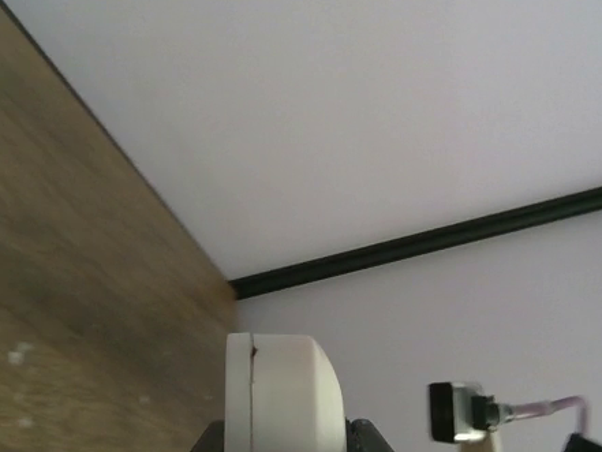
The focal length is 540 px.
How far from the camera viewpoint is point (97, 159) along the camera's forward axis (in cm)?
55.2

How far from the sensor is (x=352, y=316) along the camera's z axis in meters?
0.900

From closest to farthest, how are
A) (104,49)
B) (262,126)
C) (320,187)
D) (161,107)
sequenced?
(104,49) → (161,107) → (262,126) → (320,187)

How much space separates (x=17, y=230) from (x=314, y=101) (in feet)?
1.241

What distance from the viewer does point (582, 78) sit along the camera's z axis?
0.691m

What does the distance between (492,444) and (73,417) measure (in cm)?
30.2

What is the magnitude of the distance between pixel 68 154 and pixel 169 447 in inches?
11.97

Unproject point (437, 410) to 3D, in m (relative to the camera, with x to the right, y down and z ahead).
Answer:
(0.096, 0.129, 0.370)

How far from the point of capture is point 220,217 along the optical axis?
2.640 feet

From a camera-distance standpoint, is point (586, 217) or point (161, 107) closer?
point (161, 107)

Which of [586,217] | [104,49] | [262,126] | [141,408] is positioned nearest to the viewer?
[141,408]

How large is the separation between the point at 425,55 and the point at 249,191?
298 millimetres

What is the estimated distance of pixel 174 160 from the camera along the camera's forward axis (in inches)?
27.25

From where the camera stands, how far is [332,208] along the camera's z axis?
32.79 inches

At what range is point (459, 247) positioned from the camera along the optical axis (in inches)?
36.37

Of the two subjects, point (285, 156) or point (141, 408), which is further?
point (285, 156)

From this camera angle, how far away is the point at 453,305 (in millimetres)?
873

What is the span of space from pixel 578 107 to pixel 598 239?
25.5 centimetres

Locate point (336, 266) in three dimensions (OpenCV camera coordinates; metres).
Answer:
(0.061, 0.072, 0.936)

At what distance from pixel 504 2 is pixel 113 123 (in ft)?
1.481

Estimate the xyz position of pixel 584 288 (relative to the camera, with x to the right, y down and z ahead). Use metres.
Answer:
(0.444, 0.099, 0.839)

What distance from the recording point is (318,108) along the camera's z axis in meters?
0.661
